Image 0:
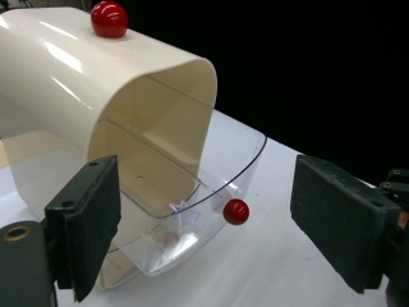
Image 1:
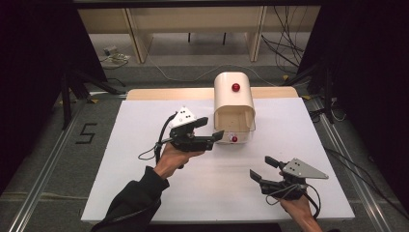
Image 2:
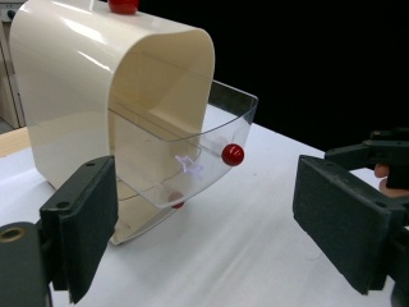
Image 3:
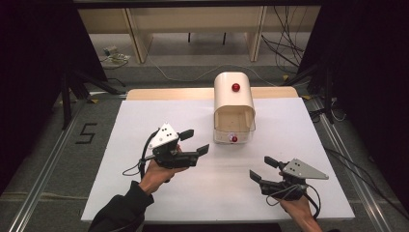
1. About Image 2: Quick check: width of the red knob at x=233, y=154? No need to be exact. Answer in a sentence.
The true width of the red knob at x=233, y=154 is 16 mm.
